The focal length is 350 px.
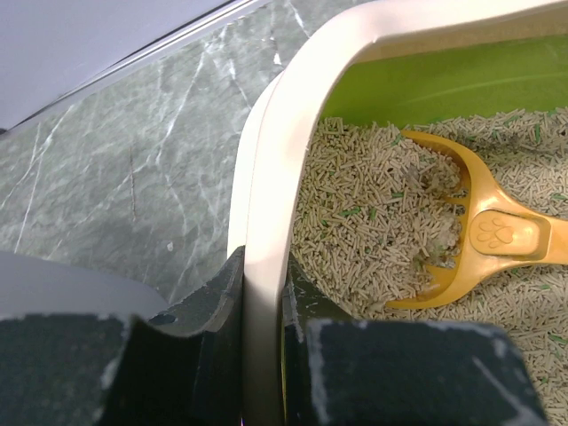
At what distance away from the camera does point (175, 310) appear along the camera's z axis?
0.273 ft

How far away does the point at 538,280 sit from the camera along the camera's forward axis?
24.6 cm

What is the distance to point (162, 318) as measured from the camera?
0.08 meters

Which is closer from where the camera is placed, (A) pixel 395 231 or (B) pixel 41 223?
(A) pixel 395 231

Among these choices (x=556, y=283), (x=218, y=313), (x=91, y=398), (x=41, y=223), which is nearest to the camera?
(x=91, y=398)

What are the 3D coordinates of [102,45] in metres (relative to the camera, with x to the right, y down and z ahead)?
(-0.254, -0.239, 0.485)

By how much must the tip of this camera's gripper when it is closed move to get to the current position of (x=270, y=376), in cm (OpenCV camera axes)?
(0.2, 3.2, -4.3)

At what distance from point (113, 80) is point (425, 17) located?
1.662ft

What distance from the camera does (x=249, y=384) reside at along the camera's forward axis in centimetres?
10.6

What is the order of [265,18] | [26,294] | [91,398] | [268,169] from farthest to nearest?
[265,18] → [26,294] → [268,169] → [91,398]

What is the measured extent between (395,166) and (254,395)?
18.4cm

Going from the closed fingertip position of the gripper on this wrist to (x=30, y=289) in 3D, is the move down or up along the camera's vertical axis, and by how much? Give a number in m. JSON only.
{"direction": "down", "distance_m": 0.033}

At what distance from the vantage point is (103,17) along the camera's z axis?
44.7 cm

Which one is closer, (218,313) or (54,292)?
(218,313)

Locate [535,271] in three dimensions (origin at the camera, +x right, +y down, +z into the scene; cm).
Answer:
(18.2, 4.0, 24.7)

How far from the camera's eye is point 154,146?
44.3 centimetres

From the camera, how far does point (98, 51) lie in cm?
49.2

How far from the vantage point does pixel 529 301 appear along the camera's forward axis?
0.24 m

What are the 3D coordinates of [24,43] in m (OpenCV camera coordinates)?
(-0.342, -0.227, 0.455)

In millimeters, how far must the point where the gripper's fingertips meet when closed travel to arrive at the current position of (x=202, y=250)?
246

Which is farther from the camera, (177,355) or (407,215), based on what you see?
(407,215)

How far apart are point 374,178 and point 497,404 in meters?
0.22

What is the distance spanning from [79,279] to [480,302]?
0.32 metres

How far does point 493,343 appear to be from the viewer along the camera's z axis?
33 mm

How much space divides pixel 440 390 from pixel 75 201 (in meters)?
0.53

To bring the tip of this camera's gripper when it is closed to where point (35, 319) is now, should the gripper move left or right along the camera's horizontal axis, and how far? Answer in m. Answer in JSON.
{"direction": "left", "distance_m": 0.019}

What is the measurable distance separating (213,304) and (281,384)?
41 mm
